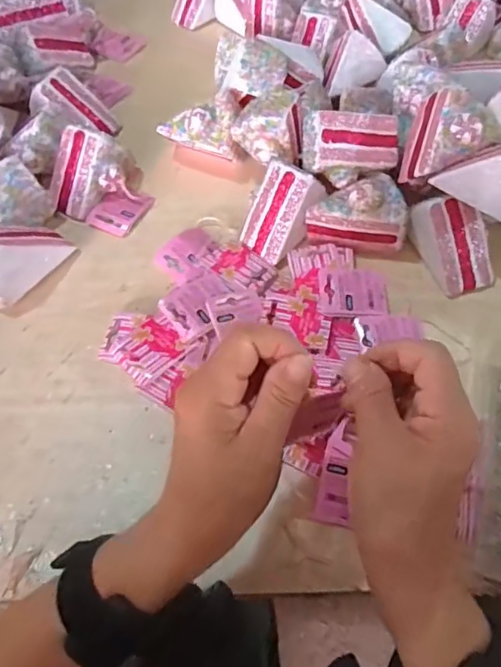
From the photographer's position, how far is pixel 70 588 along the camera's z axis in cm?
29.9

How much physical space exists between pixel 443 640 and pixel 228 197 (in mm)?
435

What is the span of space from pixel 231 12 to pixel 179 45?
9.0 cm

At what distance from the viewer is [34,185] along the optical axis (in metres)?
0.54

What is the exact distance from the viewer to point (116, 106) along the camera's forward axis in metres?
0.65

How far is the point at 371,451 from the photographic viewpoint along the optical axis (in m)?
0.27

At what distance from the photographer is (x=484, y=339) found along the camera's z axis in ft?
1.48

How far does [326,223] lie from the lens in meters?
0.50

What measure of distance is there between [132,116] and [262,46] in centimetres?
18.9

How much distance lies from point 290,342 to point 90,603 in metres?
0.16

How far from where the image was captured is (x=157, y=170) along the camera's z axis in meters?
0.61

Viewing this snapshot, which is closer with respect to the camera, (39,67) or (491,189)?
(491,189)

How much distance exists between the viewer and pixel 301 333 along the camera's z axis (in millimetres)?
465

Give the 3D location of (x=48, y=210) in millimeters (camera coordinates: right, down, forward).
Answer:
(-197, -125, 553)

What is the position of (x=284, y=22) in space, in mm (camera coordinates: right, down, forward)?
(42, -382, 633)

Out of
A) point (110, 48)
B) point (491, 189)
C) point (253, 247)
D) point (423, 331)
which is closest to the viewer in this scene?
point (491, 189)

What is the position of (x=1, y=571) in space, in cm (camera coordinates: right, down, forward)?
(-16.4, 15.6, 40.4)

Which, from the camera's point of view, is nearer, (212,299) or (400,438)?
(400,438)

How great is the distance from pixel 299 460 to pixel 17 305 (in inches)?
11.45

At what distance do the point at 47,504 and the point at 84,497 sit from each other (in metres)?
0.03

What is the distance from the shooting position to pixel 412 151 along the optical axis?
0.47 meters

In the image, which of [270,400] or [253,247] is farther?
[253,247]

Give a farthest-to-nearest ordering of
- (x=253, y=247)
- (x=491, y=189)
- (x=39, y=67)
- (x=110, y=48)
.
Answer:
(x=110, y=48) → (x=39, y=67) → (x=253, y=247) → (x=491, y=189)
